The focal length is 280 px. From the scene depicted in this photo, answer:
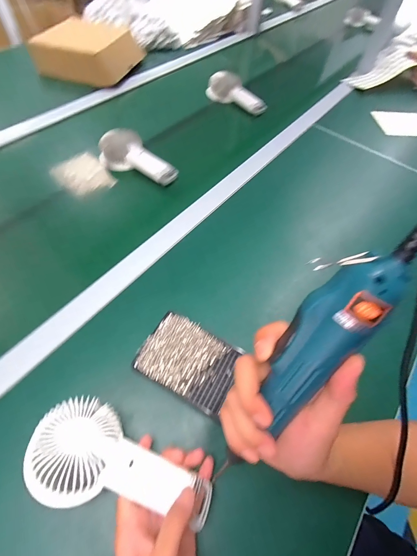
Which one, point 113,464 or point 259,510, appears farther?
point 259,510

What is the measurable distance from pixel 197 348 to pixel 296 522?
21.0 centimetres

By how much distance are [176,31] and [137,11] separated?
0.121m

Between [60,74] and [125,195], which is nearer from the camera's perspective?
[125,195]

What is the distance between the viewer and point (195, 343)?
0.366 meters

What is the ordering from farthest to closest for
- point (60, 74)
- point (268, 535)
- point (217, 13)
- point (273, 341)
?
point (217, 13)
point (60, 74)
point (268, 535)
point (273, 341)

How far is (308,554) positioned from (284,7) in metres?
1.729

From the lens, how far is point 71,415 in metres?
0.283

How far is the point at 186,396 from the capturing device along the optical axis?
33.9 cm

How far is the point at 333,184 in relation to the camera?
2.473ft

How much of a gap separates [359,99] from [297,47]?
92.8 centimetres

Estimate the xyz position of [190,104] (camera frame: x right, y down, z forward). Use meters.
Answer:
(-0.063, -0.618, 0.996)

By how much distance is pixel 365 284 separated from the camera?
0.161m

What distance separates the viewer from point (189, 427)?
1.089 ft

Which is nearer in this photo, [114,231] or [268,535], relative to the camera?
[268,535]

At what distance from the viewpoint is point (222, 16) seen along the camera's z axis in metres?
0.937

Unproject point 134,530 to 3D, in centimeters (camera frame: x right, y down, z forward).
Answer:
(-6.3, 21.5, 23.8)

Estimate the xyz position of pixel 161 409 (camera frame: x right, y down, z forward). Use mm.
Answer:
(-59, 168, 355)

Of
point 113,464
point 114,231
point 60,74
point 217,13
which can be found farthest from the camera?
point 217,13

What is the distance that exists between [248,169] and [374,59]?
0.689 metres

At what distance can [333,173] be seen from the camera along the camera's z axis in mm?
743

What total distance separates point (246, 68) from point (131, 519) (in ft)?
4.554

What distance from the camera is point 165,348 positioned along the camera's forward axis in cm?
35.3
